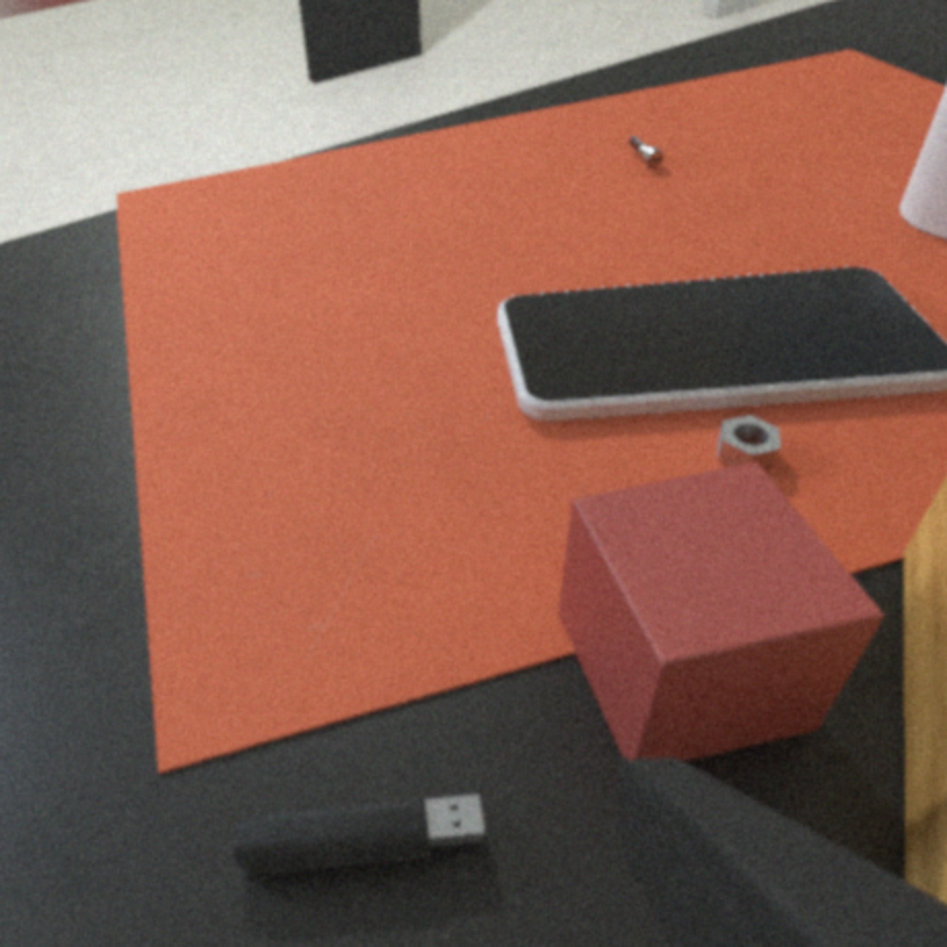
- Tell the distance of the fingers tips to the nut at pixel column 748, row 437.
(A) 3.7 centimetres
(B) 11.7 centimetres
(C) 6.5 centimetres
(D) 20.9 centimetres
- (D)
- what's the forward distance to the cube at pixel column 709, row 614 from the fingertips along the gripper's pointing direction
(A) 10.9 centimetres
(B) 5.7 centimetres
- (B)
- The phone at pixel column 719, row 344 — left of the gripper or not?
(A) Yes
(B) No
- (B)
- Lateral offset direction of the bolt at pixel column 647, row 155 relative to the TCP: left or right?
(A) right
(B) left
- (A)
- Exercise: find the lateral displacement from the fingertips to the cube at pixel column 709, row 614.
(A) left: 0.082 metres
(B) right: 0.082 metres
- (B)
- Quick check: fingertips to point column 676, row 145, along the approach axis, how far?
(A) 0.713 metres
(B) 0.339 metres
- (B)
